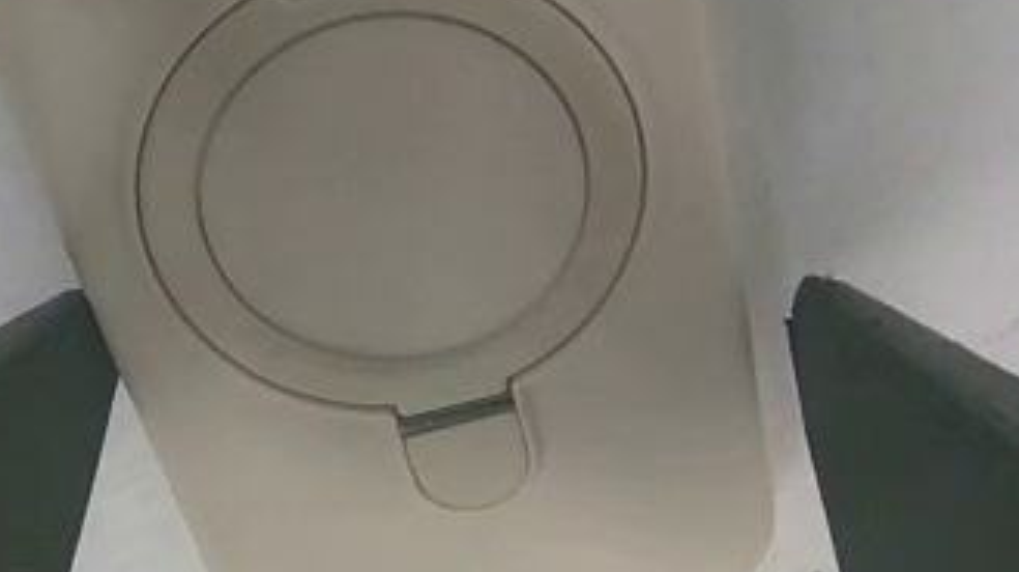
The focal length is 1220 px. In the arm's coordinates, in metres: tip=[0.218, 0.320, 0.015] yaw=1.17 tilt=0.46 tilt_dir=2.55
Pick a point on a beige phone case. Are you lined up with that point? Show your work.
Beige phone case: pixel (365, 60)
Spot straight below the gripper: (449, 311)
Error right in the picture ≈ -0.009 m
Error up in the picture ≈ 0.036 m
Picture right, in the arm's axes = (cos(yaw), sin(yaw)) = (cos(1.17), sin(1.17)) = (0.390, 0.921)
Picture up, in the arm's axes = (-sin(yaw), cos(yaw)) = (-0.921, 0.390)
Move = error right × picture right + error up × picture up = -0.009 × (0.390, 0.921) + 0.036 × (-0.921, 0.390) = (-0.037, 0.006) m
New position = tip + move = (0.218, 0.320) + (-0.037, 0.006) = (0.181, 0.326) m
Length of the move = √((-0.037)² + 0.006²) = 0.037 m
Lined up (within 0.02 m)? 0.037 ≥ 0.02, so no
